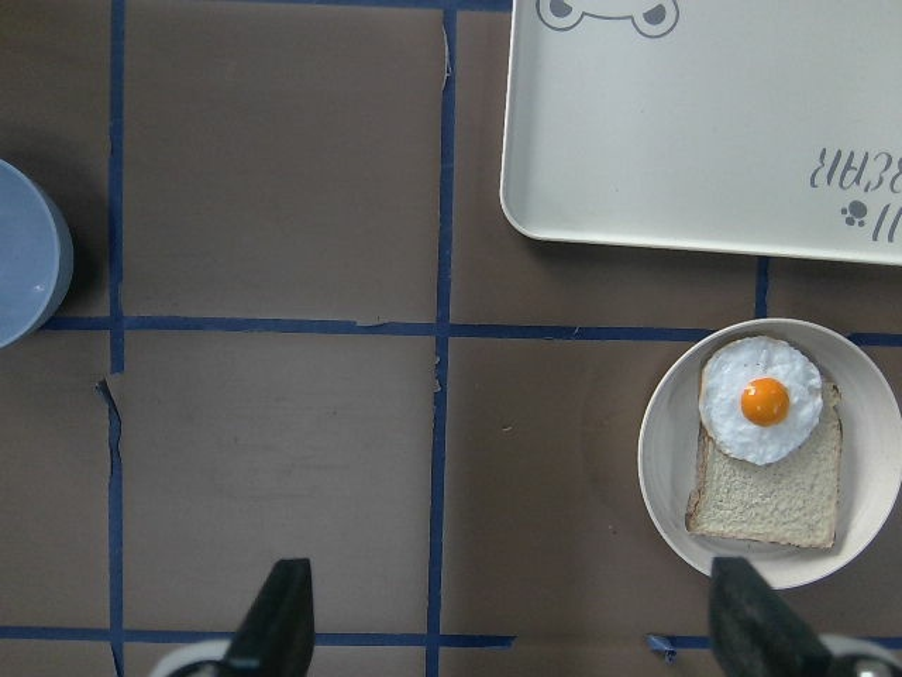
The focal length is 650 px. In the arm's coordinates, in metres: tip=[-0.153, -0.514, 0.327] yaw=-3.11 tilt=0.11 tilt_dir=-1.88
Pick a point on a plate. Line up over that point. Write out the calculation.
Plate: pixel (868, 409)
Spot straight below the gripper: (459, 414)
Error right in the image ≈ 0.300 m
Error up in the image ≈ -0.002 m
Image right, in the arm's axes = (cos(yaw), sin(yaw)) = (cos(-3.11), sin(-3.11)) = (-1.000, -0.032)
Image up, in the arm's axes = (-sin(yaw), cos(yaw)) = (0.032, -1.000)
Move = error right · image right + error up · image up = 0.300 · (-1.000, -0.032) + (-0.002) · (0.032, -1.000) = (-0.300, -0.008) m
Target = tip + move = (-0.153, -0.514) + (-0.300, -0.008) = (-0.453, -0.522) m
Length of the move = √((-0.300)² + (-0.008)²) = 0.300 m
Lined up before the move (within 0.02 m)? 0.300 ≥ 0.02, so no
